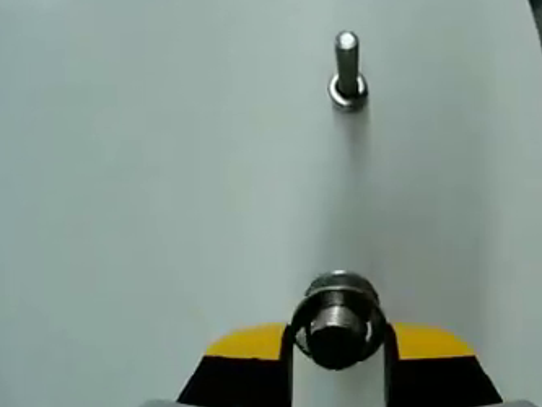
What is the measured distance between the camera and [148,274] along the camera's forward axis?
0.200 metres

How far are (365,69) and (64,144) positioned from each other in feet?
0.720

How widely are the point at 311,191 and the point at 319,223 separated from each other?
18mm

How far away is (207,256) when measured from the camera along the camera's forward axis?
19.2 cm

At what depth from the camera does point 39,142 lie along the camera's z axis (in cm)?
23.4

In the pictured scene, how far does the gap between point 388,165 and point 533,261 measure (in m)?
0.101

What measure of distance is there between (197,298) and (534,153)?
0.211 m

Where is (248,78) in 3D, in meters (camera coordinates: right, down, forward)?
(-0.015, -0.072, 0.193)

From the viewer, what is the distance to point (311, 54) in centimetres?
18.5

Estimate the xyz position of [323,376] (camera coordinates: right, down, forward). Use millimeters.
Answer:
(25, 97, 173)

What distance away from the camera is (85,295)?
0.213m

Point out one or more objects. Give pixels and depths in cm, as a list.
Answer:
- white table (148, 134): 20.6 cm
- short threaded metal stud (347, 74): 13.8 cm
- round metal washer (340, 318): 11.2 cm

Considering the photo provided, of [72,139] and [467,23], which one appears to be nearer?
[467,23]

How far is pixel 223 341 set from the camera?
0.097 m

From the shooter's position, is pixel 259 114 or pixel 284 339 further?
pixel 259 114

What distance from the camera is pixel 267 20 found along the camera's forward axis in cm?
19.3

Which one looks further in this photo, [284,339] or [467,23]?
[467,23]

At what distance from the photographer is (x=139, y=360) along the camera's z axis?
0.658 feet
